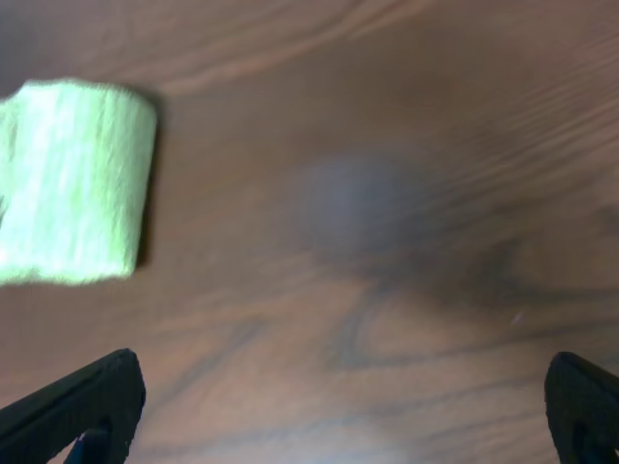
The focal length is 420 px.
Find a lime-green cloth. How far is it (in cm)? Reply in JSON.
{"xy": [36, 201], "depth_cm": 26.9}
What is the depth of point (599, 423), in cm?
7.5
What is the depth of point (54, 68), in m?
0.353
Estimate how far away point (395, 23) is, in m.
0.306
